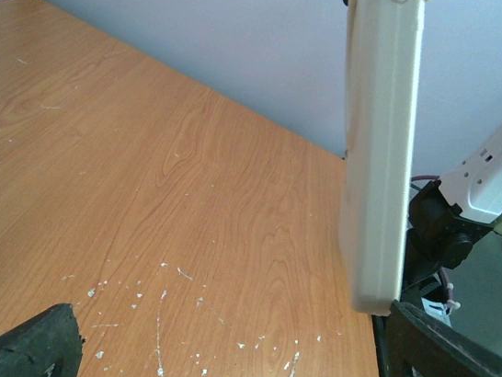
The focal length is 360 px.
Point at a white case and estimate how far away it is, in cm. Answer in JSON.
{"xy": [387, 1], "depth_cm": 8.0}
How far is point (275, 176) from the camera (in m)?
0.58
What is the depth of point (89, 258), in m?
0.35
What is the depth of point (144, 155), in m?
0.48
